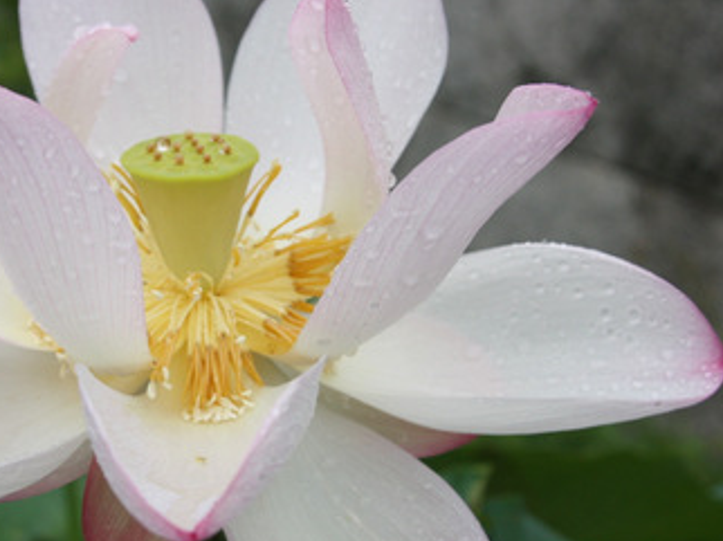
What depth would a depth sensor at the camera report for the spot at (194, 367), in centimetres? approx. 42.1 centimetres
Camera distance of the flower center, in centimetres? approx. 44.4 centimetres
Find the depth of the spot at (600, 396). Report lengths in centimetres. approx. 39.0 centimetres
